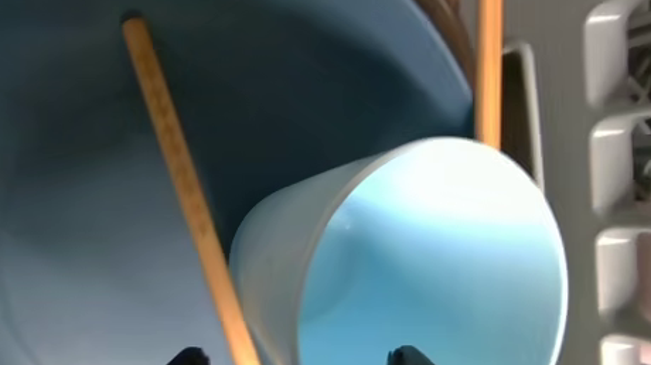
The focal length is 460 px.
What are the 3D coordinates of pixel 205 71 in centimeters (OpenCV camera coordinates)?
(-4.1, -3.8, 15.7)

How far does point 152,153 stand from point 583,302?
0.551 feet

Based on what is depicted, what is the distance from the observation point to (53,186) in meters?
0.138

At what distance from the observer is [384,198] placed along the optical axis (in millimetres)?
157

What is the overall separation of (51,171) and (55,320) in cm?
4.7

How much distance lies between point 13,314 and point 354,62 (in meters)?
0.136

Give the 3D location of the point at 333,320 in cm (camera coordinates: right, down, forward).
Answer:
(0.3, 5.0, 16.4)

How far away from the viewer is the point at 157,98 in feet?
0.464

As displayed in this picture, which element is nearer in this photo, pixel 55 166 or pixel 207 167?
pixel 55 166

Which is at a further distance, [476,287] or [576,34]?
[576,34]

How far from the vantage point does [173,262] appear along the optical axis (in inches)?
6.07

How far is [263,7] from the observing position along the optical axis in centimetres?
14.9

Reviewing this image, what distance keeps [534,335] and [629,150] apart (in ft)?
0.306

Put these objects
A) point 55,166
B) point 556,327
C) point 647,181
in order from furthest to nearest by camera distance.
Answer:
1. point 647,181
2. point 55,166
3. point 556,327

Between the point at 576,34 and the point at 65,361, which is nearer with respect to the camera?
the point at 65,361

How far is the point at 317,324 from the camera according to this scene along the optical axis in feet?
0.538

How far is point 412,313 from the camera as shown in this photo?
14.7 centimetres

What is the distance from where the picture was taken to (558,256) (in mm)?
116

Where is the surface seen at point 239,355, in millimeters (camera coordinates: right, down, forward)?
(-25, 50, 130)

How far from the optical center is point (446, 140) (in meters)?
0.101

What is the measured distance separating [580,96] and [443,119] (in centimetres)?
5.8

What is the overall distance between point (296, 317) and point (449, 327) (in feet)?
0.216

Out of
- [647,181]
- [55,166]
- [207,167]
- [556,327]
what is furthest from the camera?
[647,181]
